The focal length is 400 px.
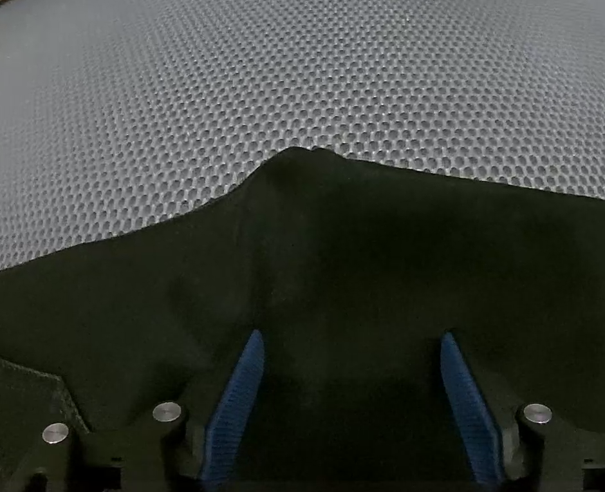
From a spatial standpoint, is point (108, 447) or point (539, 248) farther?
point (539, 248)

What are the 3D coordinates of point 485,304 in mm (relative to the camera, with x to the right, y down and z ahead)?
(59, 19, 118)

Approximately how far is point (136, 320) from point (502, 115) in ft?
0.573

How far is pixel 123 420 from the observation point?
111mm

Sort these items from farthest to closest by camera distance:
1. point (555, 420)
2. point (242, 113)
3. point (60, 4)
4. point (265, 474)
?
point (60, 4) > point (242, 113) > point (265, 474) > point (555, 420)

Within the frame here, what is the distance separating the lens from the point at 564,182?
5.55 inches

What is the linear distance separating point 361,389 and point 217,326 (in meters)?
0.047

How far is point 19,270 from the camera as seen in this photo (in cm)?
14.1

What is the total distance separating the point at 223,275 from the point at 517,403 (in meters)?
0.093

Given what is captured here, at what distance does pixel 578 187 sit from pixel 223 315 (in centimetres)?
15.2

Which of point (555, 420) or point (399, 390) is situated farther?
point (399, 390)

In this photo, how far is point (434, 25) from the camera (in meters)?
0.187

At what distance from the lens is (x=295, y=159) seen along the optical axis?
138mm

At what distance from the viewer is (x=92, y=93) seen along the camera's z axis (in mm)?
197

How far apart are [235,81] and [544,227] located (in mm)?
154

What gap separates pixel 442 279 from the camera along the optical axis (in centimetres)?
12.2

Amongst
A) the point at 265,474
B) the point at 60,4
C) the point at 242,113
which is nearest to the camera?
the point at 265,474

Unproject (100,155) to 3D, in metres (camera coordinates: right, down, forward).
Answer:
(-0.101, -0.043, 0.174)

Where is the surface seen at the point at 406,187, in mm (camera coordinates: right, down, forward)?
(36, -21, 134)

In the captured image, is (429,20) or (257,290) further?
(429,20)

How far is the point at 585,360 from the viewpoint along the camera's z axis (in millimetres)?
104

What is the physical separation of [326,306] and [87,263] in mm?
95

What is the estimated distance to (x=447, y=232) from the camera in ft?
0.418
